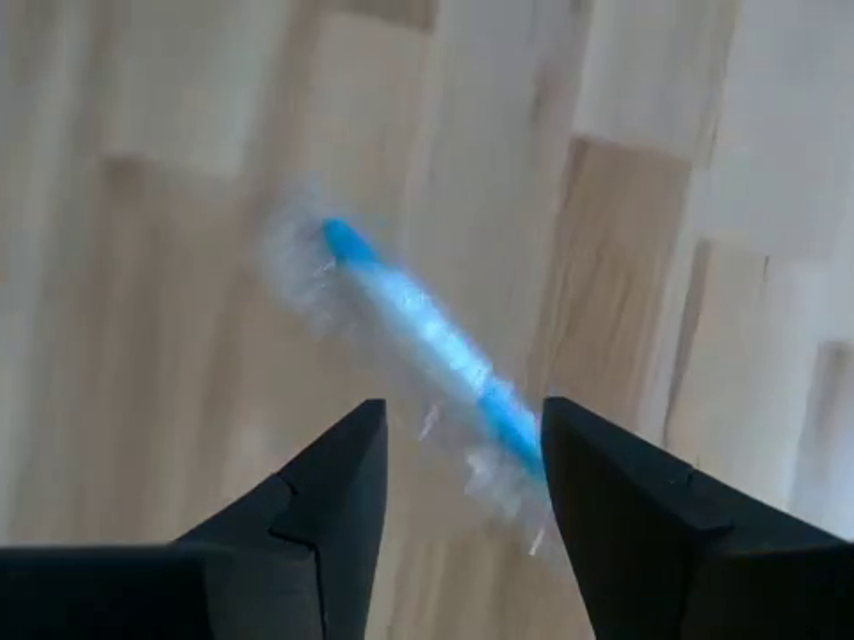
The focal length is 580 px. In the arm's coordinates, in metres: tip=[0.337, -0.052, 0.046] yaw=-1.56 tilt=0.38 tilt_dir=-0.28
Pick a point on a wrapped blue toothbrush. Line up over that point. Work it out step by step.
Wrapped blue toothbrush: pixel (417, 345)
Going straight down, the gripper lands at: (432, 386)
Offset right in the picture ≈ -0.004 m
Offset up in the picture ≈ 0.011 m
Picture right, in the arm's axes = (cos(yaw), sin(yaw)) = (cos(-1.56), sin(-1.56)) = (0.011, -1.000)
Picture up, in the arm's axes = (-sin(yaw), cos(yaw)) = (1.000, 0.011)
Move = offset right · picture right + offset up · picture up = -0.004 · (0.011, -1.000) + 0.011 · (1.000, 0.011) = (0.011, 0.004) m
New position = tip + move = (0.337, -0.052) + (0.011, 0.004) = (0.348, -0.048) m
Length of the move = √(0.011² + 0.004²) = 0.012 m
Already lined up (within 0.02 m)? 0.012 < 0.02, so yes
